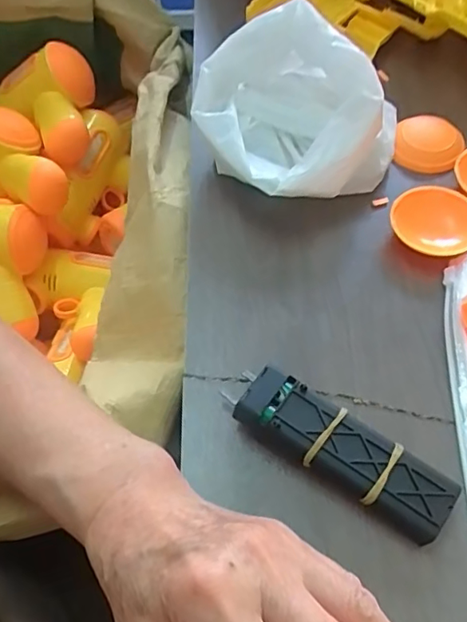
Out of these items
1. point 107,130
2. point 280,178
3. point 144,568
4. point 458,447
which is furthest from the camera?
point 107,130

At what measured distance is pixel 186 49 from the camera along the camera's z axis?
53.8cm

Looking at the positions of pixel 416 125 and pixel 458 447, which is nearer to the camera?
pixel 458 447

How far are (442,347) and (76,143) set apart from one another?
0.38 metres

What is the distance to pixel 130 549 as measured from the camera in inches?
7.60

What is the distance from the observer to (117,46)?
1.845ft

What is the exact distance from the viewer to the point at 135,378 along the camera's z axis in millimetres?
337

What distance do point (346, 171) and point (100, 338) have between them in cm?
19.9

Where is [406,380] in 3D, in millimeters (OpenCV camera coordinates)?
(94, 39, 294)

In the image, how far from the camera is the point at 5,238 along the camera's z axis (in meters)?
0.45

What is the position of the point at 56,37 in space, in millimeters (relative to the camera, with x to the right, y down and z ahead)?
(-168, -256, 546)

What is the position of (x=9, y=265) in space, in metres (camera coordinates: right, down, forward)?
(-0.190, -0.037, 0.464)

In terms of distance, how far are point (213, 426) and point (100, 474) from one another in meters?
0.07

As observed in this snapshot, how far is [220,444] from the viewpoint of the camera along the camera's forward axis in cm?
27.5

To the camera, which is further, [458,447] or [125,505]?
[458,447]

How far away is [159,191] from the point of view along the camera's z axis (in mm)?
386

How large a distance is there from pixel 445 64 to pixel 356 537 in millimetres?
391

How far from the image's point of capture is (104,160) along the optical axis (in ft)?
1.79

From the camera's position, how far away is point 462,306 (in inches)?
12.01

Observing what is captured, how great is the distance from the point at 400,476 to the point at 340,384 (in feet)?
0.21

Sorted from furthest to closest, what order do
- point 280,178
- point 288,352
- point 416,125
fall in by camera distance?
point 416,125
point 280,178
point 288,352

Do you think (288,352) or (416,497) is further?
(288,352)

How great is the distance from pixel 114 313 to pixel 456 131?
10.65 inches
